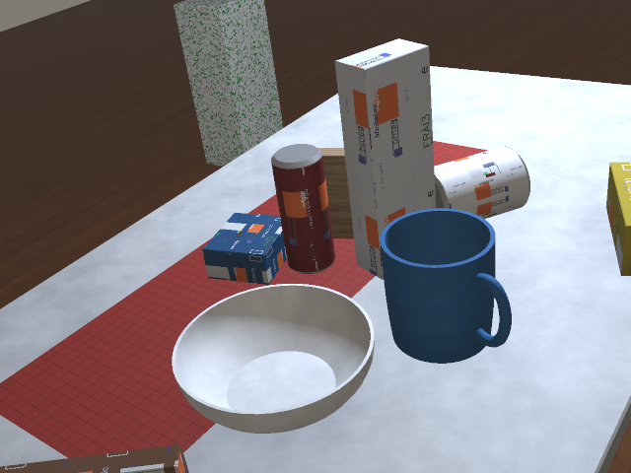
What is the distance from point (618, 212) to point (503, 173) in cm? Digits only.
12.8
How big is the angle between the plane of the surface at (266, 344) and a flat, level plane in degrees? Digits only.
35
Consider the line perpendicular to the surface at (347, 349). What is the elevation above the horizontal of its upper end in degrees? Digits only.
47
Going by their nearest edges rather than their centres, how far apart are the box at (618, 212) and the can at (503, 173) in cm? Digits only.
8.4
